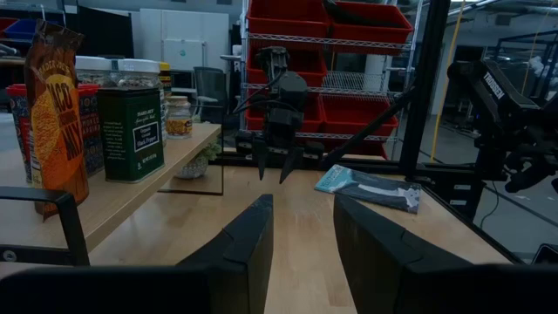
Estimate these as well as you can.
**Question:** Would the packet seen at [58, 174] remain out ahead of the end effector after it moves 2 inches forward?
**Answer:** yes

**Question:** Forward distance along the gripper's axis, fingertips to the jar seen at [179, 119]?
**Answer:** roughly 11.9 inches

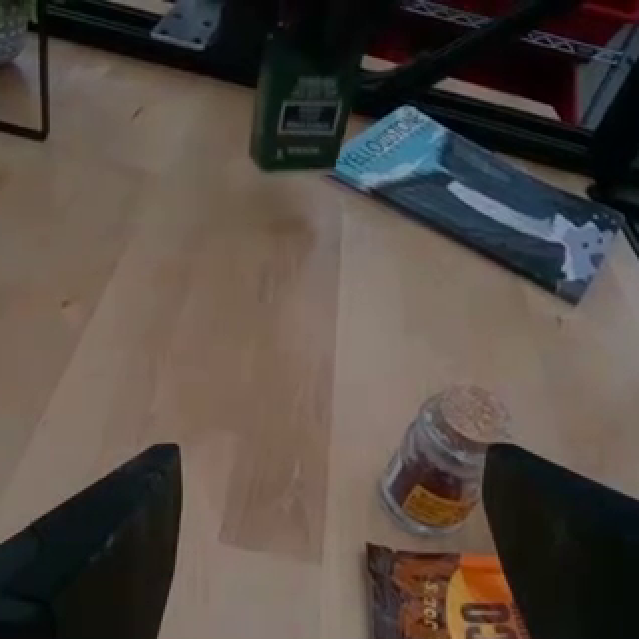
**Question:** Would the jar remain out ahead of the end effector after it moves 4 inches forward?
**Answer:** yes

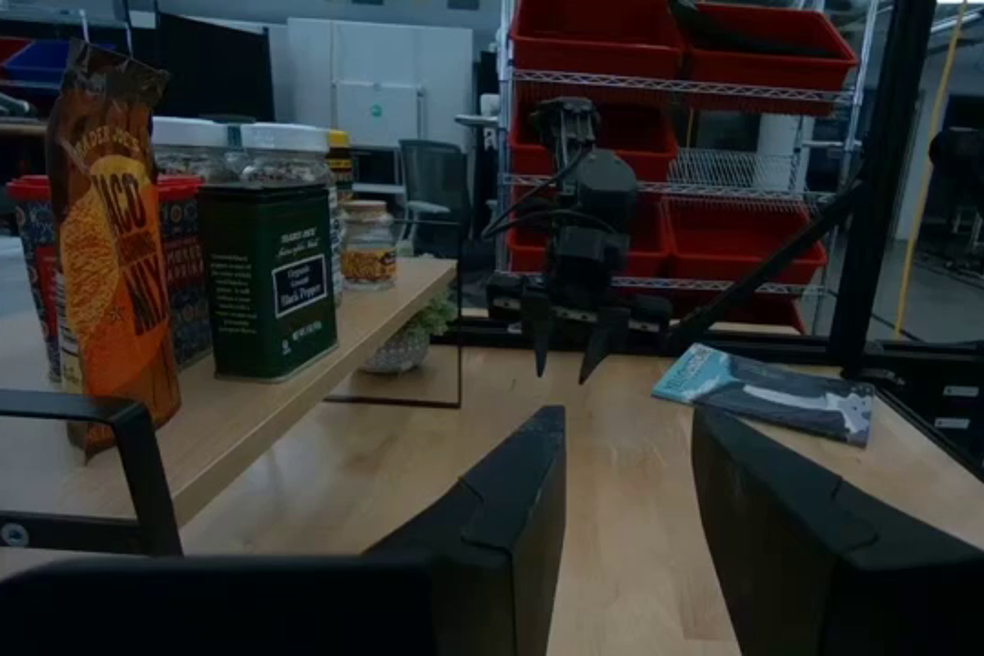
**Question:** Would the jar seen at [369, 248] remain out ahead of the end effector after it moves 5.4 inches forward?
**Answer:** yes

